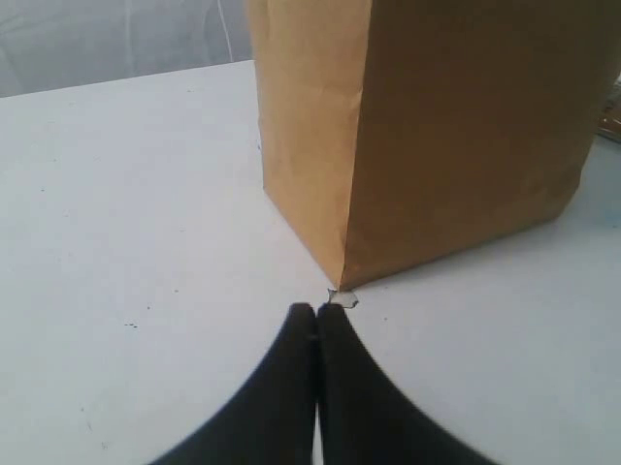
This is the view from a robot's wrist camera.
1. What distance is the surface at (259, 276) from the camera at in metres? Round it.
0.34 metres
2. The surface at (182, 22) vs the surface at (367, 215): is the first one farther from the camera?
yes
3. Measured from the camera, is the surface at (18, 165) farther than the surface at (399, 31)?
yes
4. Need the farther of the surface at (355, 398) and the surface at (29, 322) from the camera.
the surface at (29, 322)
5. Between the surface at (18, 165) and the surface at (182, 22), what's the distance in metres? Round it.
0.34 metres
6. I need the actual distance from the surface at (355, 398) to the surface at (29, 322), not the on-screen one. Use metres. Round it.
0.31 metres
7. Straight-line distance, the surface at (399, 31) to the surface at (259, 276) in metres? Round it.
0.20 metres
